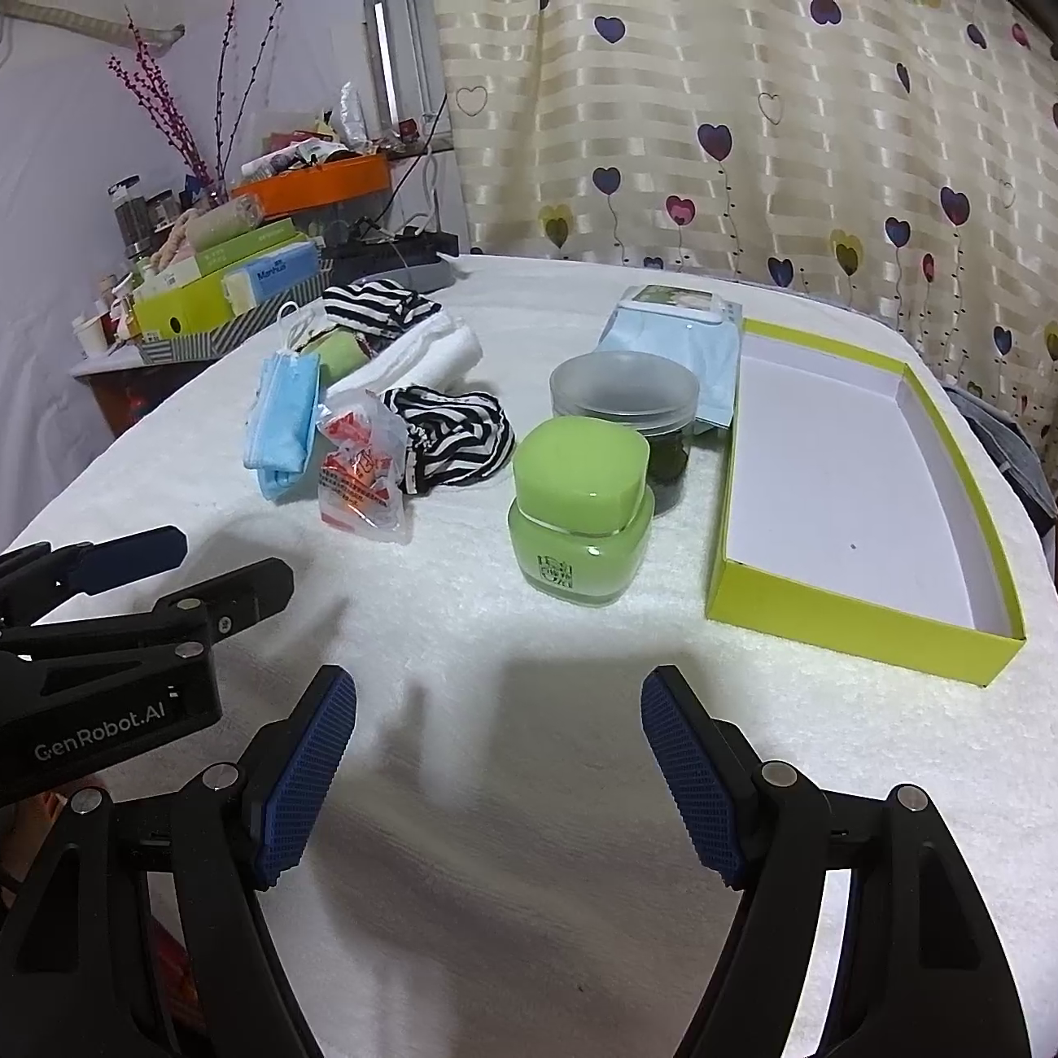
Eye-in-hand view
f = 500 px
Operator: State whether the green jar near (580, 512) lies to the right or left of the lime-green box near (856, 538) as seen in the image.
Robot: left
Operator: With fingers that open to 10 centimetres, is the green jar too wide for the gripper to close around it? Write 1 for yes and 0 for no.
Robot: 0
